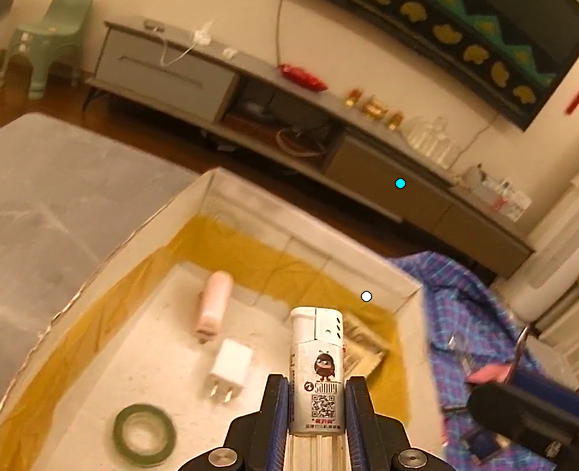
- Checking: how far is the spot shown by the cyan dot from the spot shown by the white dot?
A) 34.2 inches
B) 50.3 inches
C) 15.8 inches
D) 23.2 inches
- B)
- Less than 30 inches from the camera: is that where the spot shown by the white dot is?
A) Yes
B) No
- A)
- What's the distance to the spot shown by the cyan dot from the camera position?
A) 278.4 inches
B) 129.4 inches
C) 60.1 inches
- C)
